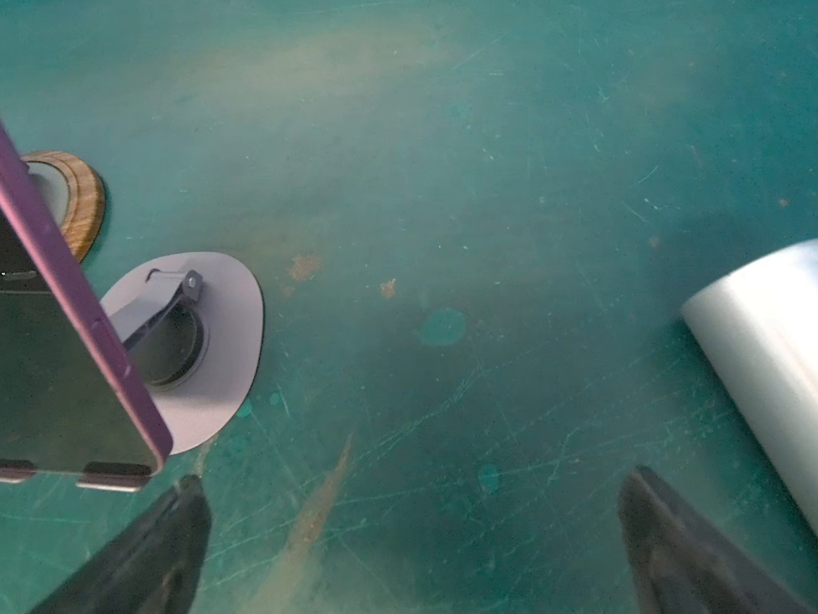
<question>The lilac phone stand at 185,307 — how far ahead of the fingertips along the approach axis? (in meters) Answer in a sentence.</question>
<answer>Along the gripper's pointing direction, the lilac phone stand at 185,307 lies ahead of the fingertips by 0.092 m.</answer>
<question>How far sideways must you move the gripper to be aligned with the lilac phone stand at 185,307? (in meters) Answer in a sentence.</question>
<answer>For the fingers to line up with the lilac phone stand at 185,307, the hand should shift 0.091 m left.</answer>
